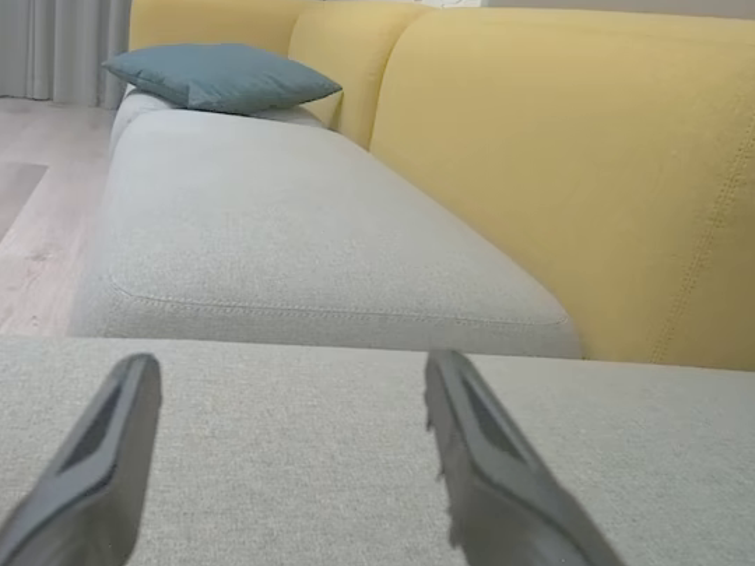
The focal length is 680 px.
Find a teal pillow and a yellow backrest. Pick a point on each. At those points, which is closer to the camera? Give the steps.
Teal pillow: at (204, 76), depth ≈ 166.8 cm
Yellow backrest: at (695, 162), depth ≈ 68.7 cm
Compare the depths: 68.7 < 166.8
Answer: yellow backrest
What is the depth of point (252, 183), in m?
0.97
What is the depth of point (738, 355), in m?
0.72
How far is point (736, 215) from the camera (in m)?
0.67
